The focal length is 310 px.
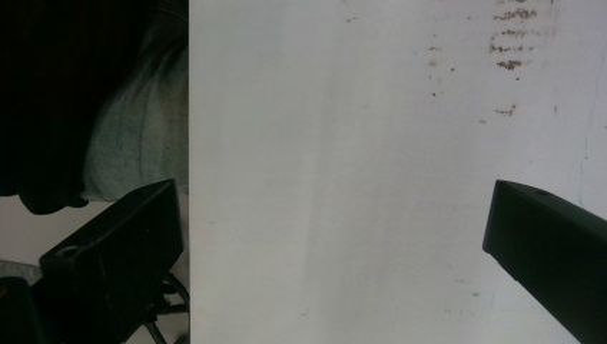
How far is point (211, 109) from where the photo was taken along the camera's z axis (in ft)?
0.791

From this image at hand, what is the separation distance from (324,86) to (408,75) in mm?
62

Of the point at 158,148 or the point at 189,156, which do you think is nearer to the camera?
the point at 189,156

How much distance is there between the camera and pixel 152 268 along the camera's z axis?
7.9 cm

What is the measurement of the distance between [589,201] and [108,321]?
0.994 feet

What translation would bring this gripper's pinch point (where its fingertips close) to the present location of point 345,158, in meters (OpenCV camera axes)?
(0.024, -0.017, 0.126)

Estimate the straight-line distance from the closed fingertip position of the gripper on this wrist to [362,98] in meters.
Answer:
0.139

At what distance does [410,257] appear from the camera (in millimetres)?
246

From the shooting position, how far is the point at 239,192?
0.248 m

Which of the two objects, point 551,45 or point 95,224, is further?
point 551,45

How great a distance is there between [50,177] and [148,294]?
34.1 cm

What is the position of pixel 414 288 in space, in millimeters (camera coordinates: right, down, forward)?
(90, 94, 249)

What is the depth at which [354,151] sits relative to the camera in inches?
9.35

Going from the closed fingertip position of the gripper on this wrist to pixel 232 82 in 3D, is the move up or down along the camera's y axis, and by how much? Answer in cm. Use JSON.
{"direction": "up", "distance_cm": 7.4}

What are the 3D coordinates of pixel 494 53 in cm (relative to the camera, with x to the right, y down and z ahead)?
(13.7, -8.4, 22.1)

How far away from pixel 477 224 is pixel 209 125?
22.1 centimetres

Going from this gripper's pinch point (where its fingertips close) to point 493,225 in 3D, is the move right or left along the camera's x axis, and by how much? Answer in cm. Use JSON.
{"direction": "right", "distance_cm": 4.8}

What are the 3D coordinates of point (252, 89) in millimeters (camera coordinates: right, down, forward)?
(-38, -62, 237)

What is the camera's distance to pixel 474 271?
0.799ft

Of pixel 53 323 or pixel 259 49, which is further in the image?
pixel 259 49

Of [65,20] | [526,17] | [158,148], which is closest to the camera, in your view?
[526,17]

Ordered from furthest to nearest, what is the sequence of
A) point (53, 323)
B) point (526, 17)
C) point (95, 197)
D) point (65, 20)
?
point (95, 197) → point (65, 20) → point (526, 17) → point (53, 323)

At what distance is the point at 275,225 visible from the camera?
0.249 metres

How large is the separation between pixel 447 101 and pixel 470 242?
0.111 m

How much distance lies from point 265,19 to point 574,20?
0.711ft

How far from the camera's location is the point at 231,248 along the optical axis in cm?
25.4

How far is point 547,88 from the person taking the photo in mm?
222
